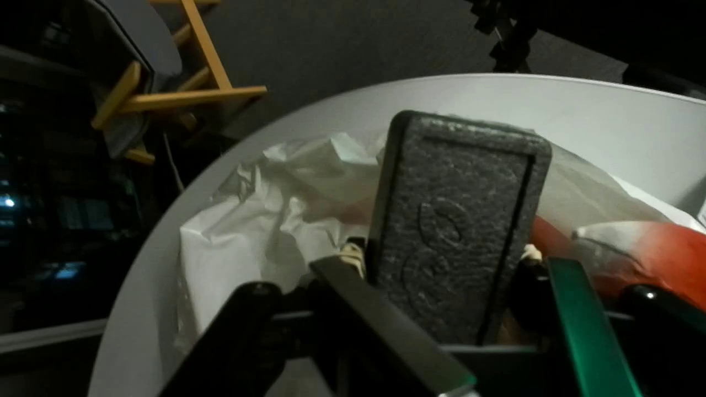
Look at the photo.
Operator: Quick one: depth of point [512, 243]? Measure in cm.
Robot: Around 13.5cm
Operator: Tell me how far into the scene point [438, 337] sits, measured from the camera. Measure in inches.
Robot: Around 5.6in
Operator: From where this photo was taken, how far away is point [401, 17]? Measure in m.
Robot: Around 1.458m
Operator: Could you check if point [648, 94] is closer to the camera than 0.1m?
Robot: No
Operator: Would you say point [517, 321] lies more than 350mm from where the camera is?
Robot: No
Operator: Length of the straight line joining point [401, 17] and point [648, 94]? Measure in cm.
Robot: Around 137.1cm
